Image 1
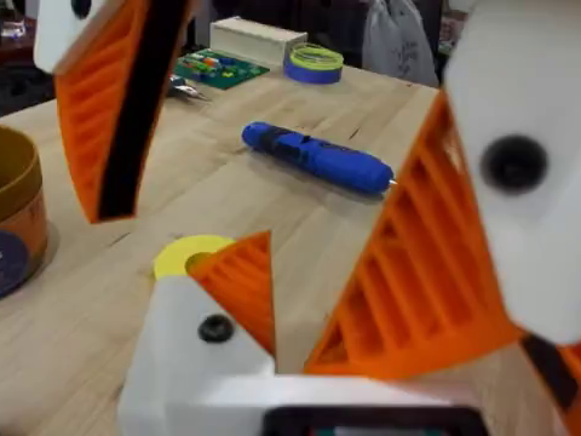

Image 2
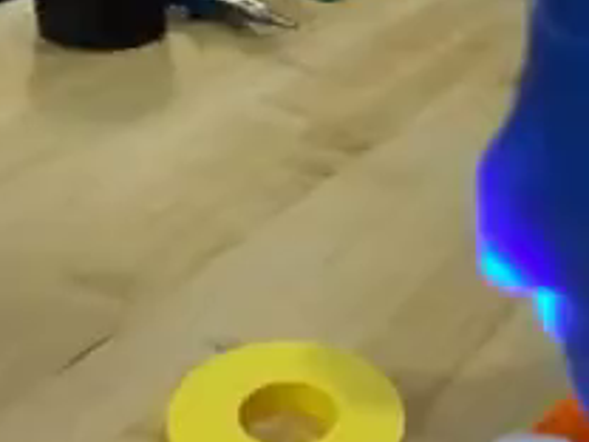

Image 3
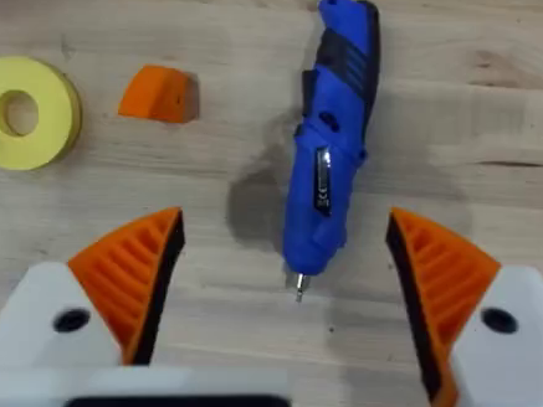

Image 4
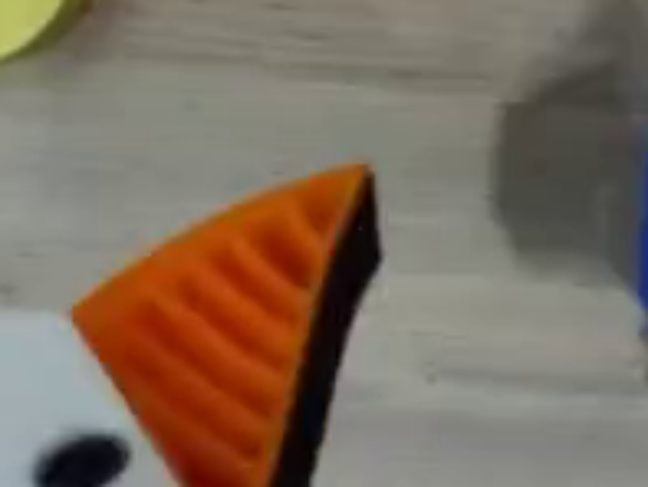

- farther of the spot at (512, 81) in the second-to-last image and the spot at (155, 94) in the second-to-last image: The spot at (512, 81) in the second-to-last image.
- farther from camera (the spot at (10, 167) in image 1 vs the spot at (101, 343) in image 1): The spot at (10, 167) in image 1.
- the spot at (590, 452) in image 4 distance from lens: 38.3 centimetres.
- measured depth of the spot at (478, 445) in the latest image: 39.2 centimetres.
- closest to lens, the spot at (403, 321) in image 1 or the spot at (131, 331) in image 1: The spot at (403, 321) in image 1.
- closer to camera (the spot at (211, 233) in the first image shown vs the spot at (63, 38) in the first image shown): The spot at (63, 38) in the first image shown.
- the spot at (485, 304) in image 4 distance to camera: 38.2 centimetres.
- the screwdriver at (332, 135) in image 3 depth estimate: 32.3 centimetres.
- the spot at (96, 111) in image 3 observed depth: 36.8 centimetres.
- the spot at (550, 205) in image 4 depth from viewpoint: 37.0 centimetres.
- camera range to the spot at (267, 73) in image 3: 35.9 centimetres.
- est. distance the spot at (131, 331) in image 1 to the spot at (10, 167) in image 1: 19.2 centimetres.
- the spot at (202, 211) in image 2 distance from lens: 54.4 centimetres.
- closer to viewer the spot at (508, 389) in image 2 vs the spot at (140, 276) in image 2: The spot at (508, 389) in image 2.
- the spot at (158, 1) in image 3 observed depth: 35.4 centimetres.
